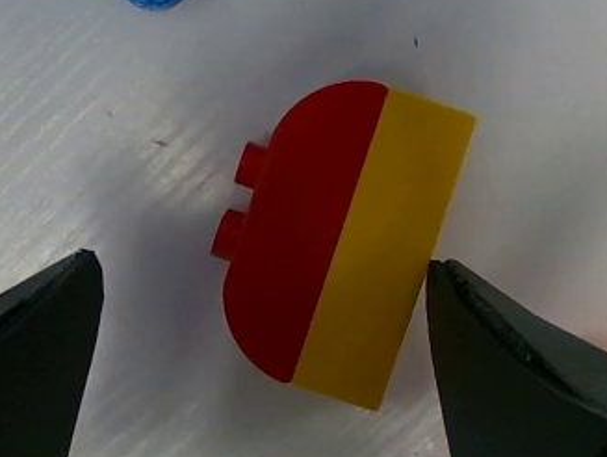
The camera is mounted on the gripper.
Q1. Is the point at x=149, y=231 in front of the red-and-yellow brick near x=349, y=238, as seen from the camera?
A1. no

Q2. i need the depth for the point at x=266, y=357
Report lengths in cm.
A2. 15.0 centimetres

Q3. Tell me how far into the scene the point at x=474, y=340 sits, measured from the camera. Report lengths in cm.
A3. 11.8 centimetres

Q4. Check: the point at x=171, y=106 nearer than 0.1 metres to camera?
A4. no

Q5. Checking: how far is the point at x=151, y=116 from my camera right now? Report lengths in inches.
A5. 6.8 inches

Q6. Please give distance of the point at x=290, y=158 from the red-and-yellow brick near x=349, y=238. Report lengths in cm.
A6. 2.0 centimetres

